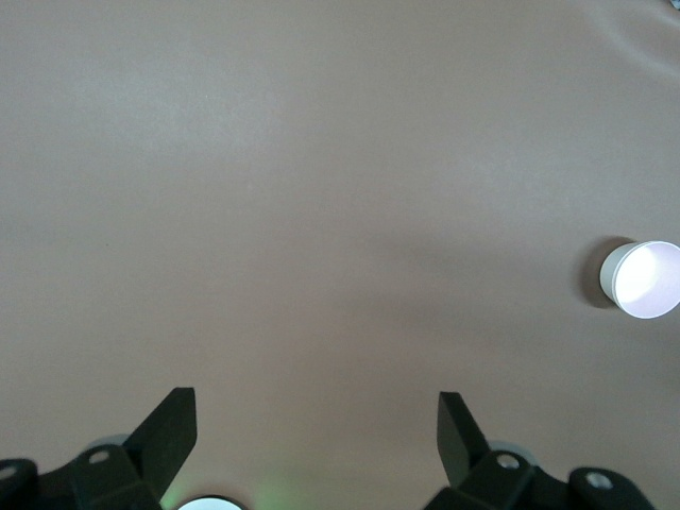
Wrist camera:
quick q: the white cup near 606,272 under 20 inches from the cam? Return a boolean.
false
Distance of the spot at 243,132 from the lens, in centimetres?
57.9 centimetres
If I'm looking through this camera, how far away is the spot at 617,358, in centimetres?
69.1 centimetres
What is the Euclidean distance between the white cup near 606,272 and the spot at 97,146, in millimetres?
777 millimetres
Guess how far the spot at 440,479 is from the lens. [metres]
0.715 metres
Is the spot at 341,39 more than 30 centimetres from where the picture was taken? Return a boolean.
true
